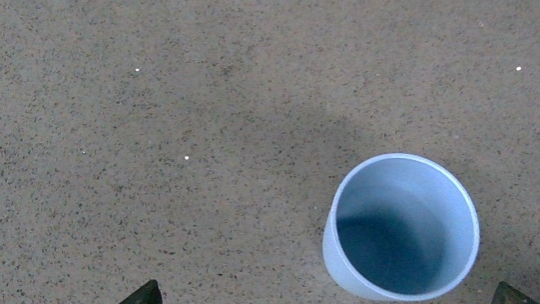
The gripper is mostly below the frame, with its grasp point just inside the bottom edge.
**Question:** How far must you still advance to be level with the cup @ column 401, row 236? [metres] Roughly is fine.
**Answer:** I'd say 0.16 m.

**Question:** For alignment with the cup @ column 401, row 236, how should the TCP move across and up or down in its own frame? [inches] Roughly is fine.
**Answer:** In gripper coordinates, pointing the fingers straight at the cup @ column 401, row 236 calls for a shift of 3 in to the right and 4 in down.

